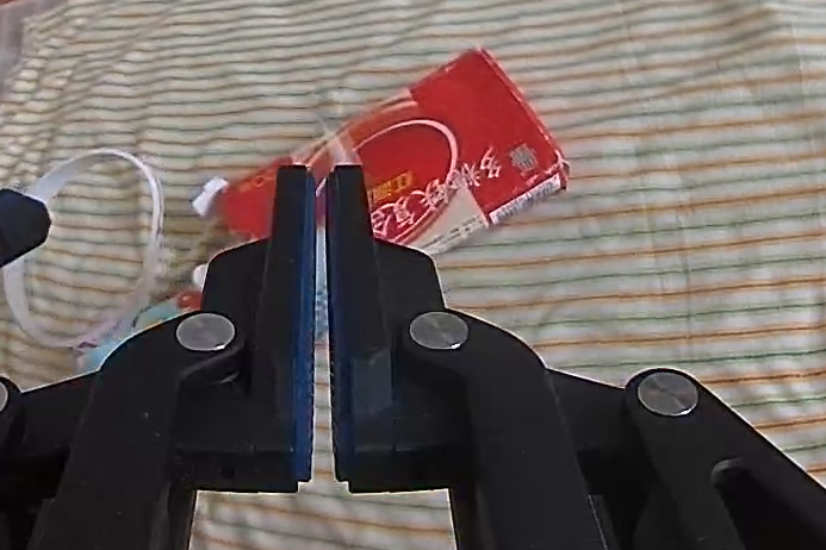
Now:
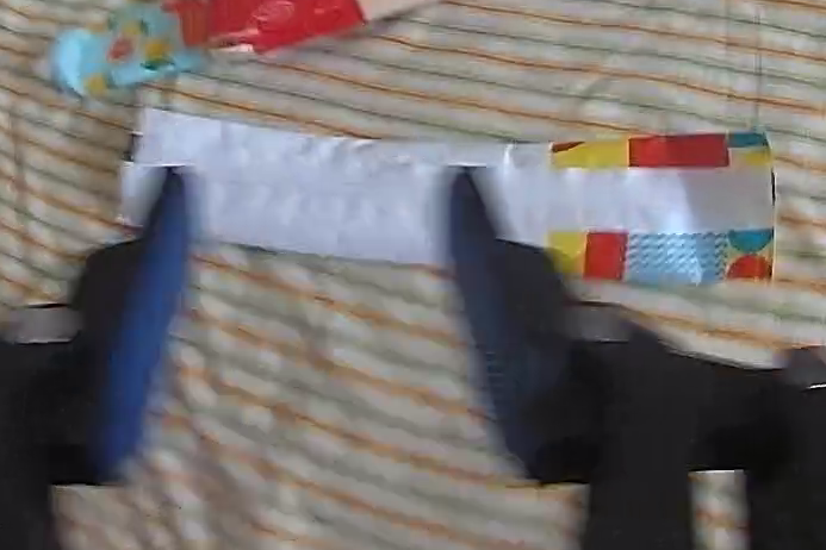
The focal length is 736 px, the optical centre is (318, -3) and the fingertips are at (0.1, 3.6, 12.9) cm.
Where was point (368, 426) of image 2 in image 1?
out of view
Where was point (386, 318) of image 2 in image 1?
[409, 526]
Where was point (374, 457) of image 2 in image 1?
out of view
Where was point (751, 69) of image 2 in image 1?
[678, 268]
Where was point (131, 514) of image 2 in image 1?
out of view
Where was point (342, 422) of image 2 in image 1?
out of view
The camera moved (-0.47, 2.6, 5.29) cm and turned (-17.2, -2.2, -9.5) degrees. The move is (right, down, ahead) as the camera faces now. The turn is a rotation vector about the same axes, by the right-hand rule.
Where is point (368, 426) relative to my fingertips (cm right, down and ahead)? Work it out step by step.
Same point in image 1: out of view, so can't triangulate
Depth ≈ 18.0 cm
Right of the camera ≈ 1.4 cm
Down from the camera ≈ 12.0 cm
From the fingertips = (right, down, depth) - fingertips = (1.4, 12.0, 18.0) - (0.1, 3.6, 12.9) = (1.3, 8.4, 5.1) cm
Between the fingers? no
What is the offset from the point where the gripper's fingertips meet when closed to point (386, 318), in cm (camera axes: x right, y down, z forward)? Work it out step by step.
Same point in image 1: (409, 526)
Lens distortion: too large to triangulate
Depth ≈ 19.6 cm
Right of the camera ≈ 1.9 cm
Down from the camera ≈ 9.2 cm
From the fingertips = (right, down, depth) - fingertips = (1.9, 9.2, 19.6) - (0.1, 3.6, 12.9) = (1.8, 5.6, 6.7) cm
Between the fingers? no
